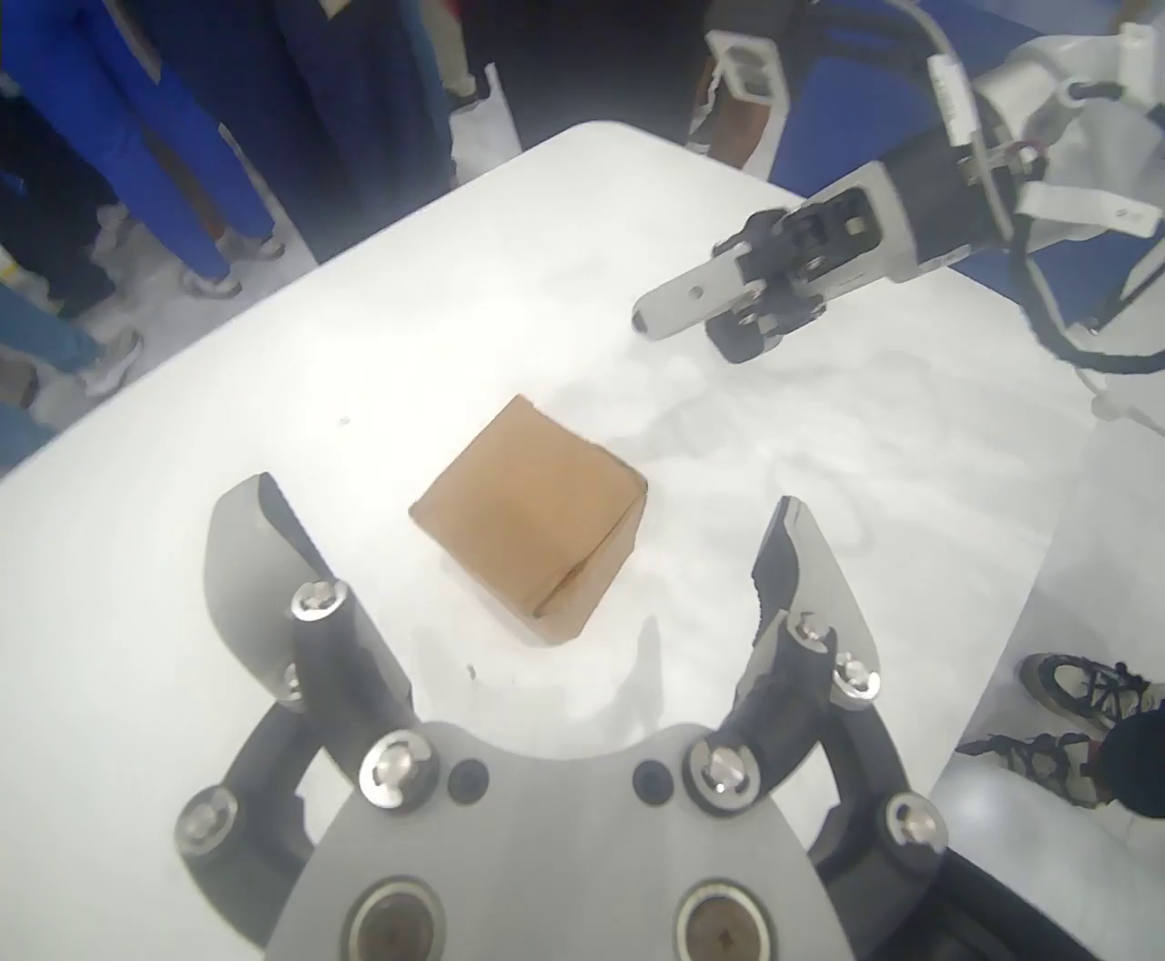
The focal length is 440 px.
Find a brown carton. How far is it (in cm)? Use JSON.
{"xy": [531, 509], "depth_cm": 19.0}
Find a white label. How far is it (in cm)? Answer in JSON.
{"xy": [952, 88], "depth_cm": 13.5}
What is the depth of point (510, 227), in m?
0.431
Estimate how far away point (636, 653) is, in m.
0.242
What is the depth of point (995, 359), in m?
0.322
